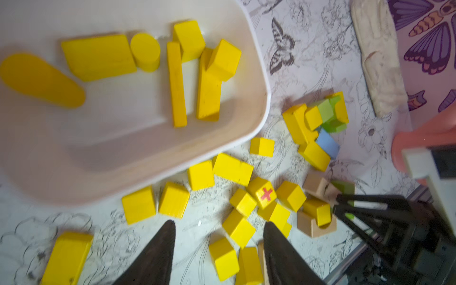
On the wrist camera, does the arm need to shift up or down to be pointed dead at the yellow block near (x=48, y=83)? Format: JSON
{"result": "up"}
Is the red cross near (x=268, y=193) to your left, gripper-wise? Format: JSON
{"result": false}
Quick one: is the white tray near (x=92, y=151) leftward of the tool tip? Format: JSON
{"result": true}
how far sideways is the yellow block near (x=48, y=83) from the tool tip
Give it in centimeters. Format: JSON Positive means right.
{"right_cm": -13.5}
